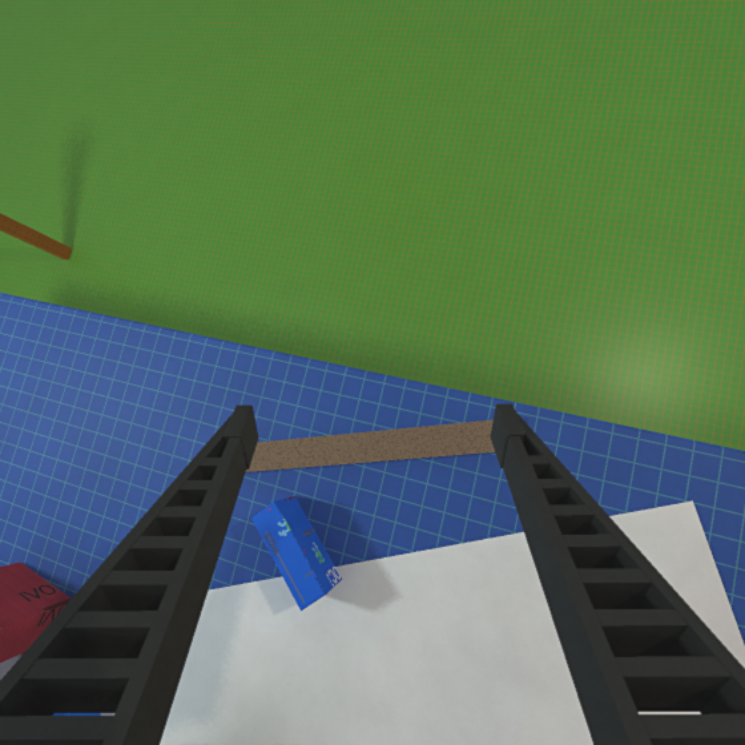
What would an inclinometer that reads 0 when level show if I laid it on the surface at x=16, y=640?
90 degrees
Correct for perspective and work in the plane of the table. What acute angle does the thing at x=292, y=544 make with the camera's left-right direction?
56 degrees
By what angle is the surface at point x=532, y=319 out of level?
0 degrees
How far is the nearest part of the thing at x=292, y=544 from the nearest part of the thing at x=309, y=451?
1in
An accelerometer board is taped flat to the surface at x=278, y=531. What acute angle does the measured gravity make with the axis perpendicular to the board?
0 degrees
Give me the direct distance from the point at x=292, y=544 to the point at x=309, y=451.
3in
